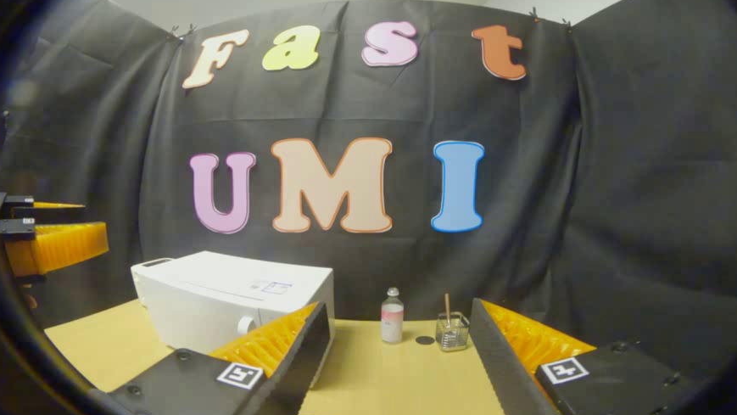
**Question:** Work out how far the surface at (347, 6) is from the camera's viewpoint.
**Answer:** 86.3 cm

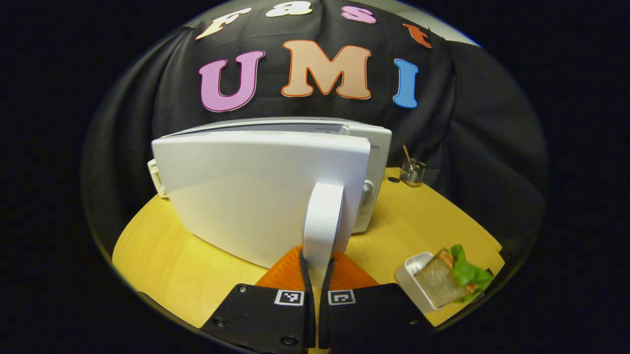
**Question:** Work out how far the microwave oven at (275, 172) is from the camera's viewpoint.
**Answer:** 11.5 cm

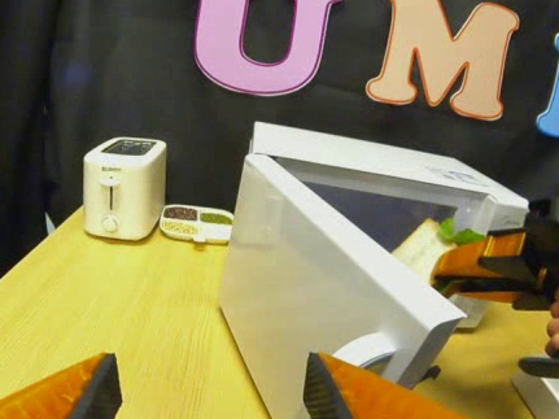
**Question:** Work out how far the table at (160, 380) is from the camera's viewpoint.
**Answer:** 37.6 cm

